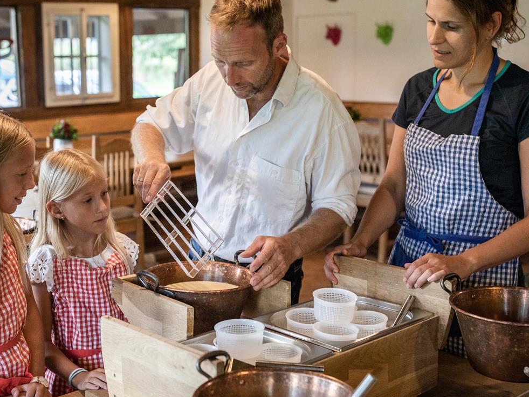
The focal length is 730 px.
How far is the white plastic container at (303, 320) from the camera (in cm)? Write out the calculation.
Opposite edges: (286, 321), (316, 321)
Physical size: about 6.0 cm
Size in pixels = 316 - 286 = 30 px
Depth = focal length * physical size / size in pixels = 730 * 6.0 / 30 = 146.0 cm
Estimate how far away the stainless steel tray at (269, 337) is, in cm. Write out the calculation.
Opposite edges: (202, 334), (333, 354)
Physical size: about 23.1 cm
Size in pixels = sqrt((333 - 202)^2 + (354 - 334)^2) = 133 px
Depth = focal length * physical size / size in pixels = 730 * 23.1 / 133 = 126.8 cm
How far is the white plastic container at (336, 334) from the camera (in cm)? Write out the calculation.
Opposite edges: (313, 332), (358, 334)
Physical size: about 8.2 cm
Size in pixels = sqrt((358 - 313)^2 + (334 - 332)^2) = 45 px
Depth = focal length * physical size / size in pixels = 730 * 8.2 / 45 = 133.0 cm
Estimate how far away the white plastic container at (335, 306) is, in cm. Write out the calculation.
Opposite edges: (313, 306), (356, 306)
Physical size: about 8.2 cm
Size in pixels = 356 - 313 = 43 px
Depth = focal length * physical size / size in pixels = 730 * 8.2 / 43 = 139.2 cm
